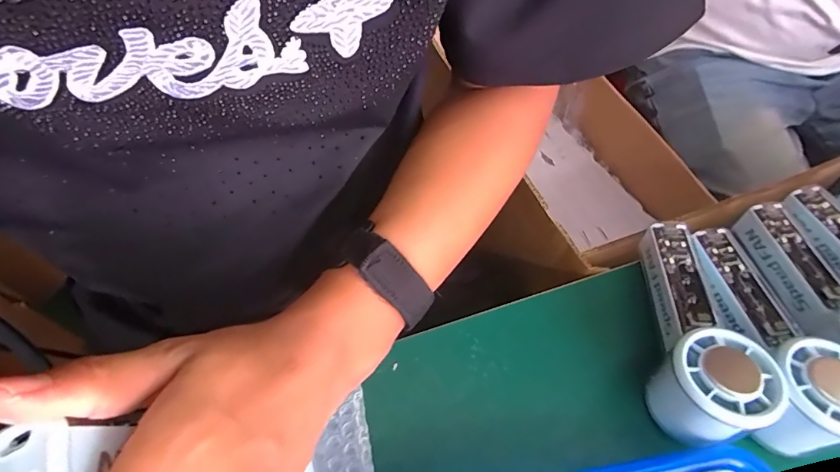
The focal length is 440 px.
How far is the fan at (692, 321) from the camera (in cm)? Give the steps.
Opposite edges: (648, 228), (775, 421)
Real size ≈ 15.8 cm
Size in pixels = √((775 - 648)² + (421 - 228)²) = 231 px
Depth = focal length × real size / size in pixels = 440 × 15.8 / 231 = 30.1 cm
